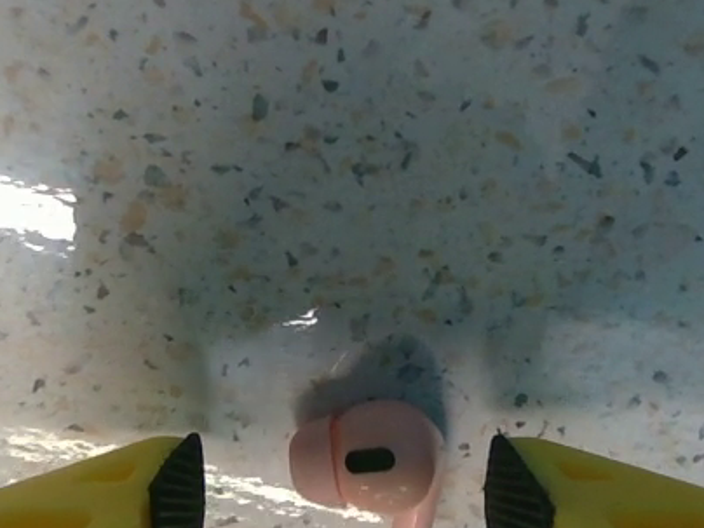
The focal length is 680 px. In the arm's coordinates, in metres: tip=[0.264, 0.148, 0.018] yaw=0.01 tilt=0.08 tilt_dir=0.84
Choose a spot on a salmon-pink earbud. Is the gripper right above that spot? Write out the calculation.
Salmon-pink earbud: at (372, 457)
Spot straight below the gripper: (343, 469)
Offset right in the picture ≈ 0.003 m
Offset up in the picture ≈ 0.003 m
Picture right, in the arm's axes = (cos(yaw), sin(yaw)) = (cos(0.01), sin(0.01)) = (1.000, 0.010)
Picture up, in the arm's axes = (-sin(yaw), cos(yaw)) = (-0.010, 1.000)
Move = offset right × picture right + offset up × picture up = 0.003 × (1.000, 0.010) + 0.003 × (-0.010, 1.000) = (0.003, 0.003) m
New position = tip + move = (0.264, 0.148) + (0.003, 0.003) = (0.267, 0.151) m
Length of the move = √(0.003² + 0.003²) = 0.004 m
Lined up (within 0.02 m)? 0.004 < 0.02, so yes
